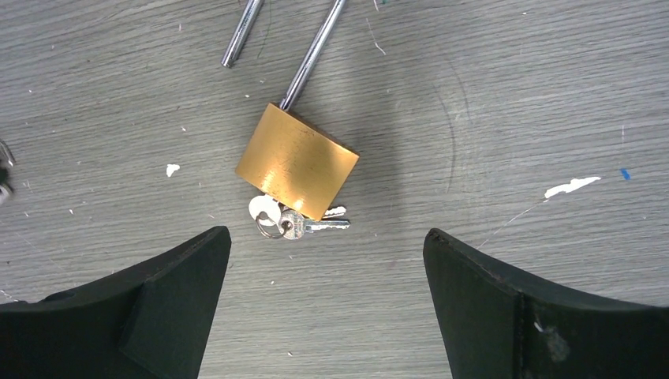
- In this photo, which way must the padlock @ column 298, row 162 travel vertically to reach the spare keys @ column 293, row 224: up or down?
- Down
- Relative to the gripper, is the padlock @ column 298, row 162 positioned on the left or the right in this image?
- Left
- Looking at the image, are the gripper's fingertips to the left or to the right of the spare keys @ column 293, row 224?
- Right
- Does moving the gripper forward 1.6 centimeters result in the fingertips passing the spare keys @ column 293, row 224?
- No
